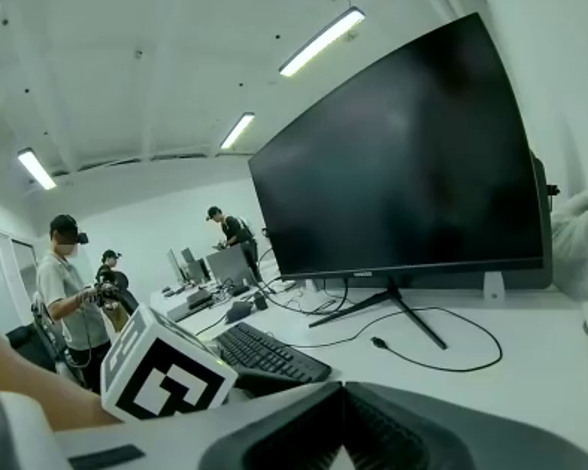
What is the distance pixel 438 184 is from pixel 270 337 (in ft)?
1.482

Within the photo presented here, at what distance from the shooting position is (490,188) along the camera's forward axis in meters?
0.220

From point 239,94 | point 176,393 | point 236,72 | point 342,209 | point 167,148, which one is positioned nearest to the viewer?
point 176,393

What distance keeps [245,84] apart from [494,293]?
13.345 ft

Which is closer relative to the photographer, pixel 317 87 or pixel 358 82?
pixel 358 82

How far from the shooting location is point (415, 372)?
24.4 centimetres

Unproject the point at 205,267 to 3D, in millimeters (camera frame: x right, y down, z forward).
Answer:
(-848, 293, 2139)

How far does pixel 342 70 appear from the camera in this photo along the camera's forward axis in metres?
3.178

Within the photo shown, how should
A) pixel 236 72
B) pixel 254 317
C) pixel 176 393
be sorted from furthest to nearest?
pixel 236 72 > pixel 254 317 > pixel 176 393

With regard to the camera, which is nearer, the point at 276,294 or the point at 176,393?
the point at 176,393

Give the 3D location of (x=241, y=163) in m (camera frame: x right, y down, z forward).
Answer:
(-1.255, -1.669, 5.347)

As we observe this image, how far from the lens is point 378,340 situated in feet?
1.126

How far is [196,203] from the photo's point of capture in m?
4.778

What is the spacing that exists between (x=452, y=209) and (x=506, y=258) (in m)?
0.102

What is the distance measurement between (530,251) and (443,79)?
0.258 metres

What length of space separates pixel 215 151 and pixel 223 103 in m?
1.488

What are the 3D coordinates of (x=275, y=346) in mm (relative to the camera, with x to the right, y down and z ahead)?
(-45, 224, 430)

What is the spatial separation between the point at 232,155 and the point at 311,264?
5348 millimetres

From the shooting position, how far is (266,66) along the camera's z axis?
302.1 cm

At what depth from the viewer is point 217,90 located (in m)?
3.319

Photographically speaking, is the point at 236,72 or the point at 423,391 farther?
the point at 236,72

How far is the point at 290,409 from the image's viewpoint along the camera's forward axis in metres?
0.071

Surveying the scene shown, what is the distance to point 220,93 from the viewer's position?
3.408 m
